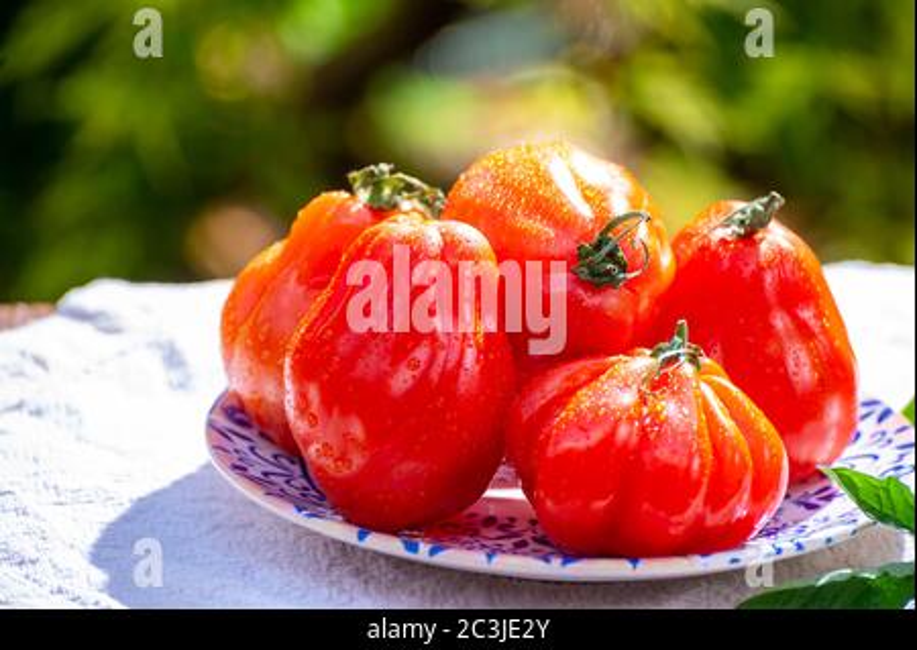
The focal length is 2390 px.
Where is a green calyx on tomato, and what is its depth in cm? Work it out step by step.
Position in the image: (394, 190)
Edges: (347, 176), (445, 202)
Span in the image = sqrt((445 - 347)^2 + (202 - 176)^2) = 101 px
Physical span: about 3.6 cm
Depth = focal length * physical span / span in the image = 2390 * 3.6 / 101 = 85.2 cm
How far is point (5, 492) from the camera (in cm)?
82.7
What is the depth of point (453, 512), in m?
0.795
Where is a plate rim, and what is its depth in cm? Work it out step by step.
Position in the image: (516, 561)
Edges: (217, 469), (871, 524)
Span in the image = sqrt((871 - 217)^2 + (524 - 469)^2) = 656 px
Physical span: about 20.6 cm
Depth = focal length * physical span / span in the image = 2390 * 20.6 / 656 = 75.1 cm
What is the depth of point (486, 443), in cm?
78.5
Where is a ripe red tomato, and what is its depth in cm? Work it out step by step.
Position in the image: (400, 382)
Edges: (388, 528), (416, 214)
Span in the image = sqrt((416 - 388)^2 + (528 - 214)^2) = 315 px
Physical span: about 10.2 cm
Depth = focal length * physical span / span in the image = 2390 * 10.2 / 315 = 77.4 cm
